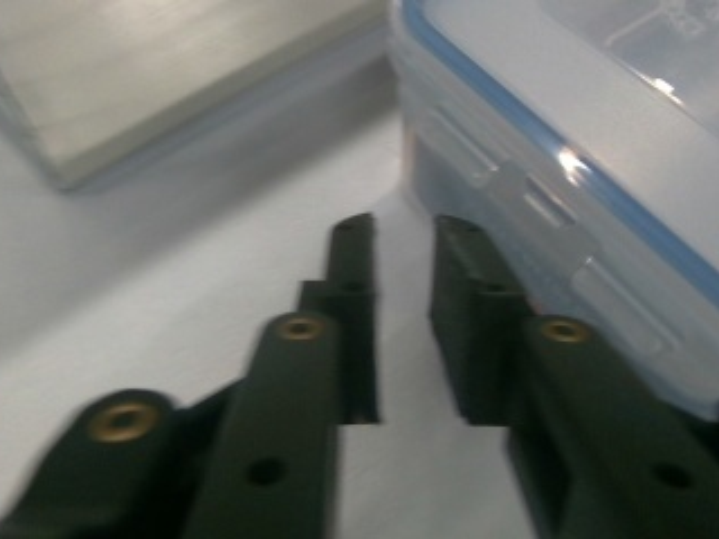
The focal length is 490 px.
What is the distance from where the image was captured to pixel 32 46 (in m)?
0.179

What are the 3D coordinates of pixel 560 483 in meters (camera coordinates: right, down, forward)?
(0.026, 0.028, 0.062)

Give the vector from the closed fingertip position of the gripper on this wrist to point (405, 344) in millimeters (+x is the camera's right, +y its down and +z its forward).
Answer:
(0, 15, 25)

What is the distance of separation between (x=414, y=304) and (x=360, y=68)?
9.9 cm

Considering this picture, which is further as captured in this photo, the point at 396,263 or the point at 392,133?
the point at 392,133

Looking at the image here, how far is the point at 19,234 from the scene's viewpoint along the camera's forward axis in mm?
159

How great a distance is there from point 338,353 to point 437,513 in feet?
0.225

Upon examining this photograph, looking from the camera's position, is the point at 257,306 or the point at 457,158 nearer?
the point at 457,158

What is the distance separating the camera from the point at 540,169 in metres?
0.093

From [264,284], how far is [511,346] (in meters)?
0.087

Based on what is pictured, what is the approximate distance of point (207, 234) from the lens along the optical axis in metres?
0.156

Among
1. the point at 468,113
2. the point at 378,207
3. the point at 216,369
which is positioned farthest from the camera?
the point at 378,207

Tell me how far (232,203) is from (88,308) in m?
0.054

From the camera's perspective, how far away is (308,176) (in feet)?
0.541

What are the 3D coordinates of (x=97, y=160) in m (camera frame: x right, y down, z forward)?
(-0.084, -0.035, 0.158)

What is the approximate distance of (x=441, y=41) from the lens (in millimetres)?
98

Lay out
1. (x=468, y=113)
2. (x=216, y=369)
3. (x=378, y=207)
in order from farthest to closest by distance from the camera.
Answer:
(x=378, y=207) > (x=216, y=369) > (x=468, y=113)

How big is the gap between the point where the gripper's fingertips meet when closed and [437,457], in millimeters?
44

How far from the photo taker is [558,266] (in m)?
0.092

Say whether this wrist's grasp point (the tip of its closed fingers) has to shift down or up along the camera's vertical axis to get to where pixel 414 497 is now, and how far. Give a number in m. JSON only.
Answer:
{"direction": "down", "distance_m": 0.050}

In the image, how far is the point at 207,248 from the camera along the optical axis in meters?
0.154

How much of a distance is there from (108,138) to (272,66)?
0.061 m

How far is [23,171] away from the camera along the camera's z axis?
0.171m

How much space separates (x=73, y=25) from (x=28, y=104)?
0.130 feet

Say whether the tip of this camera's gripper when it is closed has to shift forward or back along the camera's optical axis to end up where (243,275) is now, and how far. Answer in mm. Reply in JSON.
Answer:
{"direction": "forward", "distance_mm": 37}

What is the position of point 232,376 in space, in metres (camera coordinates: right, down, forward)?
(-0.035, 0.030, 0.136)

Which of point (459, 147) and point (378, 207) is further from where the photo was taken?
point (378, 207)
